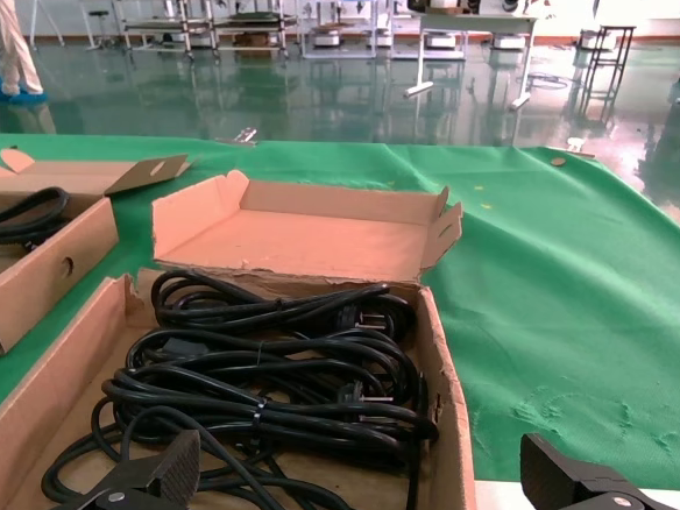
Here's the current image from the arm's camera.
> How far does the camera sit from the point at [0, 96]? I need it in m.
3.82
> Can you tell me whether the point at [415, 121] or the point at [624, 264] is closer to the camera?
point at [624, 264]
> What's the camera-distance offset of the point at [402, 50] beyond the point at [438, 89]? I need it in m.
0.90
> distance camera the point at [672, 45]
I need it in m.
4.87
